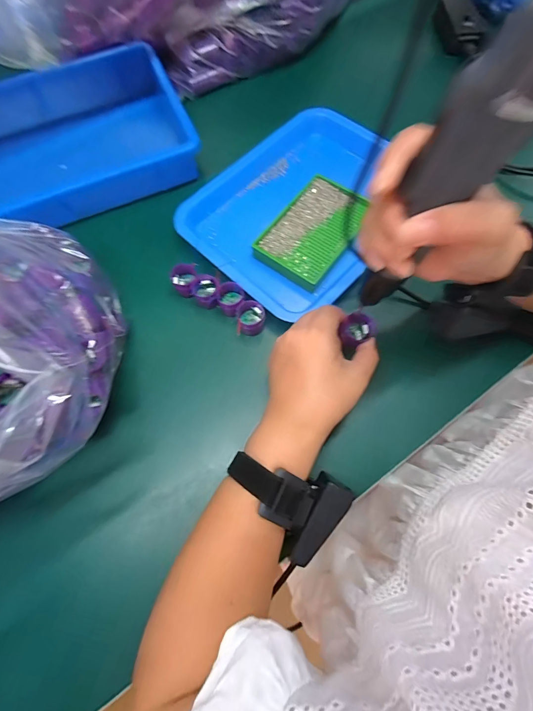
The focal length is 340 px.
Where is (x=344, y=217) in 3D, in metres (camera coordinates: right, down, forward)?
(0.096, -0.171, 0.407)

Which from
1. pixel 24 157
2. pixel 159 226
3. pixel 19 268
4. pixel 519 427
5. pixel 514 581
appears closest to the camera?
pixel 514 581

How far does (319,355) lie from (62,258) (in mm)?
284

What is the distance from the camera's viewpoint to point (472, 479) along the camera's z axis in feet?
0.872

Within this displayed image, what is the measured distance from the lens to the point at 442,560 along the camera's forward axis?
0.232 meters

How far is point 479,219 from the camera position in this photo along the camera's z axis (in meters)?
0.180

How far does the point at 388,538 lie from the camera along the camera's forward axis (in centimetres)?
30.7

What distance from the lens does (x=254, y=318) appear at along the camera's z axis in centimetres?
37.6

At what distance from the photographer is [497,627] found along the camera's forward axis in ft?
0.591

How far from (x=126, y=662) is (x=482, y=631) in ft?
0.887

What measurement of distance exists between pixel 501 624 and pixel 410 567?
0.081 metres

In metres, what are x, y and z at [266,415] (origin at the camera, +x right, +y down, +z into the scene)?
(0.000, 0.048, 0.284)

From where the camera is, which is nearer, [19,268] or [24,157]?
[19,268]

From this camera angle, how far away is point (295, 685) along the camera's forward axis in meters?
0.205

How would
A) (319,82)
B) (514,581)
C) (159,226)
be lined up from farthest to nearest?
(319,82)
(159,226)
(514,581)

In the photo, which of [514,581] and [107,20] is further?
[107,20]

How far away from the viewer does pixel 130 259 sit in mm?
417

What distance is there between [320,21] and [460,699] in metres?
0.746

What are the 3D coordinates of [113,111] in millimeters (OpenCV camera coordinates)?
(-250, -399, 521)

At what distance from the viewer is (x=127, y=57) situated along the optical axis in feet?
1.540

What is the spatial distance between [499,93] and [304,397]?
0.210 metres

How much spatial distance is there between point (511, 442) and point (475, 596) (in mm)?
117

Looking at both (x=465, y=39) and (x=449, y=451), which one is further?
(x=465, y=39)
